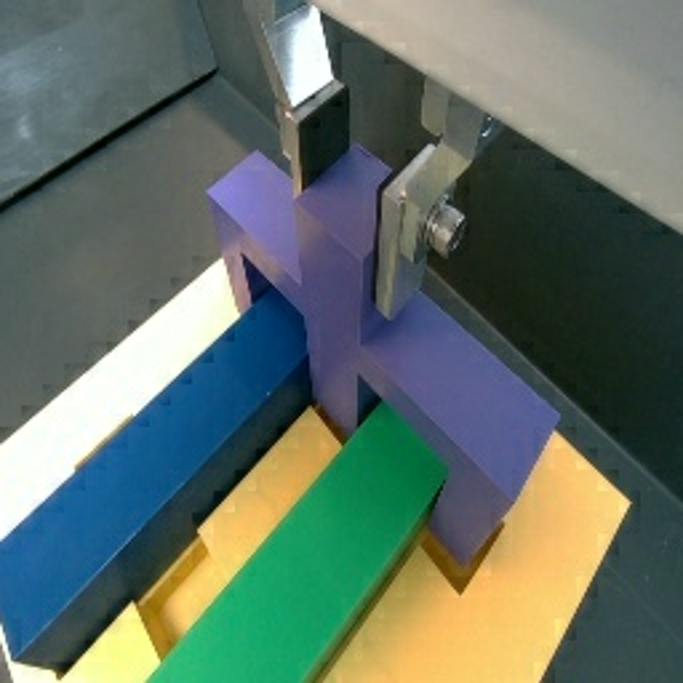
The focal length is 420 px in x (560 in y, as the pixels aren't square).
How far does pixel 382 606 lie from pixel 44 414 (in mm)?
186

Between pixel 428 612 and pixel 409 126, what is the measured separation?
230 millimetres

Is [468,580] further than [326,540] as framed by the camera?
Yes

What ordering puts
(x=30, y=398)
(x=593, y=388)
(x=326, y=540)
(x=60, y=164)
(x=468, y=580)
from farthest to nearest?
(x=60, y=164), (x=30, y=398), (x=593, y=388), (x=468, y=580), (x=326, y=540)

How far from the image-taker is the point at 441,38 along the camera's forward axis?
71mm

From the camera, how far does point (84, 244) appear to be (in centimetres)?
34.8

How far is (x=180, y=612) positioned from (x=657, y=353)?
267 millimetres

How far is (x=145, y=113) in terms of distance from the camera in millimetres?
426

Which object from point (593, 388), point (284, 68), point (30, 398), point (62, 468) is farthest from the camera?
point (30, 398)

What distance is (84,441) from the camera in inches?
8.24

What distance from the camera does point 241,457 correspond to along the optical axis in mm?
190

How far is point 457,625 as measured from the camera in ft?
0.549

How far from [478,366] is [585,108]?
9.5cm

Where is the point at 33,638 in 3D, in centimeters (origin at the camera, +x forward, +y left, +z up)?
(14.6, 10.6, -7.9)

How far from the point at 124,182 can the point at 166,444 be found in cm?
27.8

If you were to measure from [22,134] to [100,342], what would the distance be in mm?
196

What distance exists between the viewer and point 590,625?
0.214 meters

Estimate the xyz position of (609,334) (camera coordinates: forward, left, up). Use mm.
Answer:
(241, -161, 3)

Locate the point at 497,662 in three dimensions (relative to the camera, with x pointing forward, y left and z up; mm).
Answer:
(161, -64, -94)

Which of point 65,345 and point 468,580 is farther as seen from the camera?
point 65,345

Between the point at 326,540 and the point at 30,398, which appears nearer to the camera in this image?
the point at 326,540

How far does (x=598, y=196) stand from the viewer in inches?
8.70

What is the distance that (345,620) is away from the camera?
141mm
